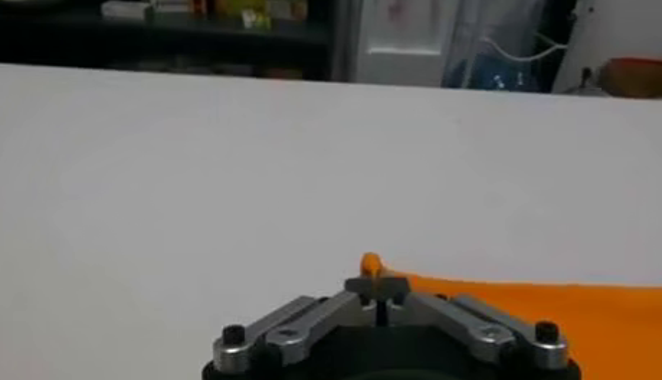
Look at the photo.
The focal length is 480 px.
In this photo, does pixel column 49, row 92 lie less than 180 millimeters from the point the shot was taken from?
No.
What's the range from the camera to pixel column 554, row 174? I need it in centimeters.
36 centimeters.
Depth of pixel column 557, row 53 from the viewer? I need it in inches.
63 inches.
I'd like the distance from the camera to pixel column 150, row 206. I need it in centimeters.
30 centimeters.
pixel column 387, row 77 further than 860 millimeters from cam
Yes.
